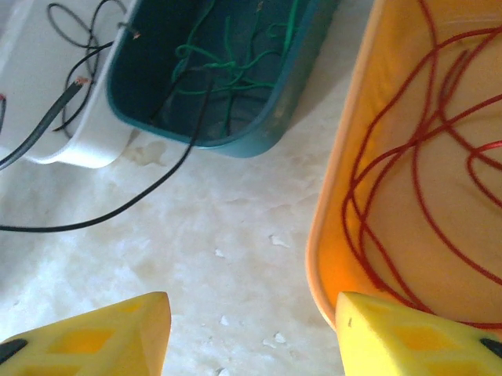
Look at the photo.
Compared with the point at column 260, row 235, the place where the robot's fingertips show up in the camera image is lower.
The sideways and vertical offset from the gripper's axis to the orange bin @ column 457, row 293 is 12.9 centimetres to the right and 6.8 centimetres down.
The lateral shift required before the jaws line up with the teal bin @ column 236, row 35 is 1.4 centimetres to the left.
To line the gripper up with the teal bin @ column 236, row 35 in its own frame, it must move 7.9 centimetres up.
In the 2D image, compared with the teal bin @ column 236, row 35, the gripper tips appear lower.
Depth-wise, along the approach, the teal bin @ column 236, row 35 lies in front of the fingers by 26.8 centimetres.
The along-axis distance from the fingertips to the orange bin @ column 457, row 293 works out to 7.5 centimetres.
